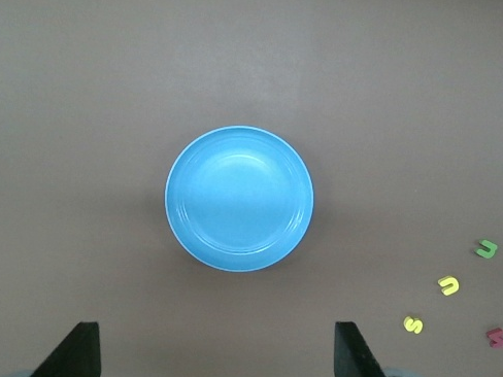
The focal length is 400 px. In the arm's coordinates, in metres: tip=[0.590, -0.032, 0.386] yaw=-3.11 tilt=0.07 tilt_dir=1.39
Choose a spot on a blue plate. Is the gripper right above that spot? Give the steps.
Blue plate: pixel (238, 193)
Where the gripper would land: (240, 182)
Error right in the image ≈ -0.002 m
Error up in the image ≈ -0.015 m
Image right, in the arm's axes = (cos(yaw), sin(yaw)) = (cos(-3.11), sin(-3.11)) = (-1.000, -0.032)
Image up, in the arm's axes = (-sin(yaw), cos(yaw)) = (0.032, -1.000)
Move = error right × image right + error up × image up = -0.002 × (-1.000, -0.032) + (-0.015) × (0.032, -1.000) = (0.002, 0.015) m
New position = tip + move = (0.590, -0.032) + (0.002, 0.015) = (0.592, -0.017) m
Distance to move = √(0.002² + 0.015²) = 0.015 m
Lined up (within 0.02 m)? 0.015 < 0.02, so yes
